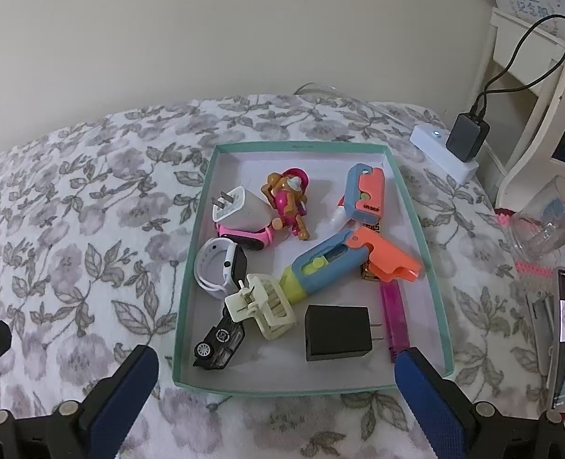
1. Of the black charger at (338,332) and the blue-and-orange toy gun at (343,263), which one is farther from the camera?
the blue-and-orange toy gun
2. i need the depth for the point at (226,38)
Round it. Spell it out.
forty-five centimetres
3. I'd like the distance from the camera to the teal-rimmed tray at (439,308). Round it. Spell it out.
twenty-two centimetres
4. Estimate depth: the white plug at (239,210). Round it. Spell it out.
twenty-six centimetres
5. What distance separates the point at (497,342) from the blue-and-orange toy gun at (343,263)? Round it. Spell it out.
twenty centimetres
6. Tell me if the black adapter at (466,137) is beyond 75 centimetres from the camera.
no
